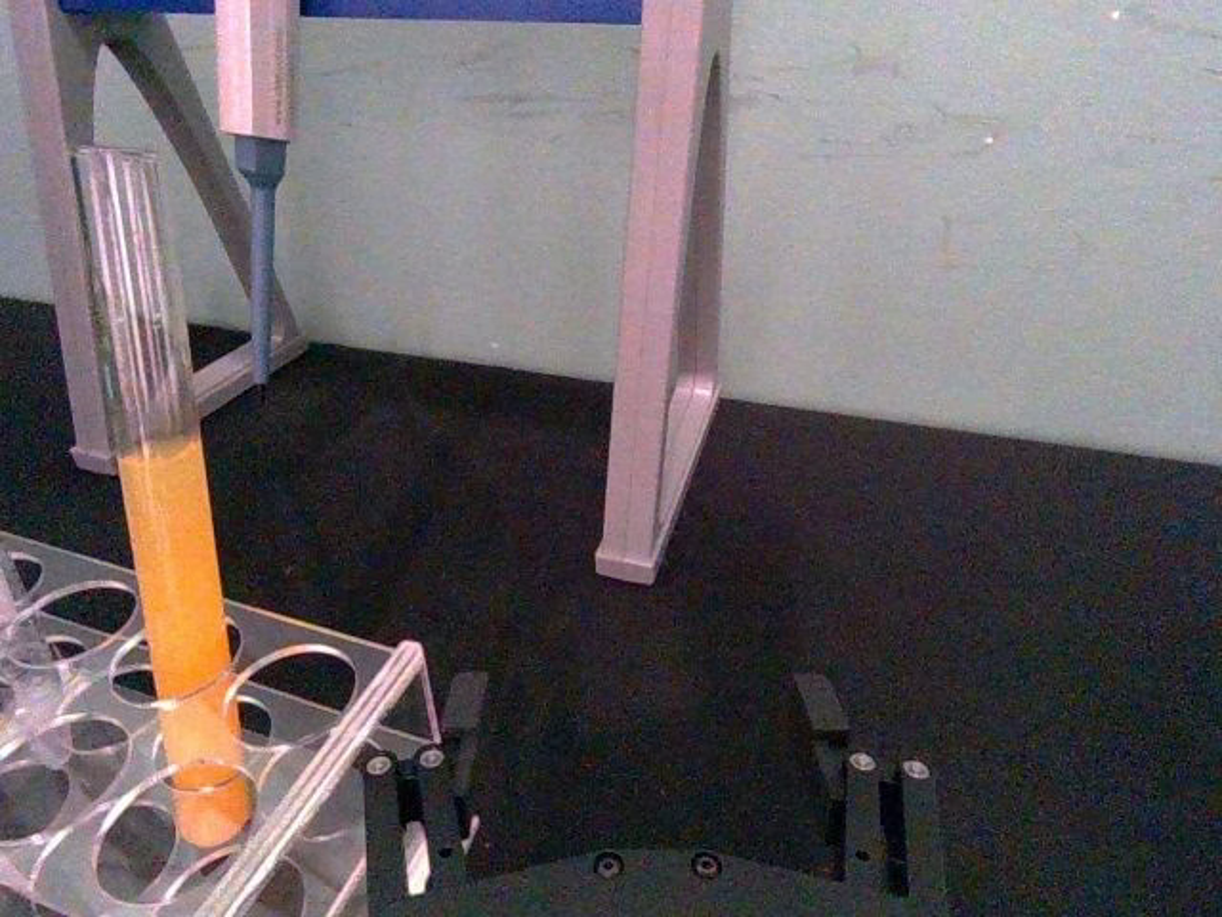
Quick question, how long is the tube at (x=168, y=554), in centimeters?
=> About 17.5cm
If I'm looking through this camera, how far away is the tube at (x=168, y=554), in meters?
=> About 0.182m
